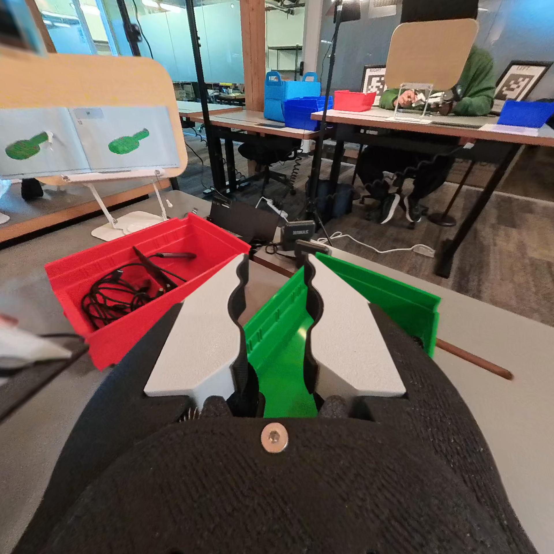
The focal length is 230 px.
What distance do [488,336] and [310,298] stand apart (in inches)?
19.66

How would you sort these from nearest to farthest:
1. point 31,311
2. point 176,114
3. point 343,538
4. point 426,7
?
1. point 343,538
2. point 31,311
3. point 176,114
4. point 426,7

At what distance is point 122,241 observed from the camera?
0.462 meters

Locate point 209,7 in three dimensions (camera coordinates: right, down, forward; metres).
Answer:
(-1.033, -4.117, 3.549)

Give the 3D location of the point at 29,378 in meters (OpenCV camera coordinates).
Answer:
(-0.190, 0.078, 0.179)

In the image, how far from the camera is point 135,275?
505mm

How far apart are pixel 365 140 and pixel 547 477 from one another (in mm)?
1600

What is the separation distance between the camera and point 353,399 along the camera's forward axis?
6.3 centimetres

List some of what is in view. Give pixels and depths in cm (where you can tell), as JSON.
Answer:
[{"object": "green bin", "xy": [374, 282], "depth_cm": 40.0}, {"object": "picture sheet", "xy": [90, 138], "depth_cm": 51.5}, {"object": "brown rod", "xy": [474, 361], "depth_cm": 38.9}, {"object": "red bin", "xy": [125, 344]}]

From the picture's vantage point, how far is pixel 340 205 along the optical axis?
2.146 metres

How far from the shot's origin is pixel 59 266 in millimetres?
403

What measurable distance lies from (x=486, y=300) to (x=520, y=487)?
1.615 meters

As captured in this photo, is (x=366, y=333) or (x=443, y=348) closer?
(x=366, y=333)

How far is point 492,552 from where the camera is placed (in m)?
0.036

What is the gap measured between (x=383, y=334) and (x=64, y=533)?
0.086 m

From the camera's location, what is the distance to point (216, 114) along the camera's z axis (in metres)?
2.259

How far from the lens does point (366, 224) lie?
2.209 m

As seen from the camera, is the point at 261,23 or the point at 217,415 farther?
the point at 261,23
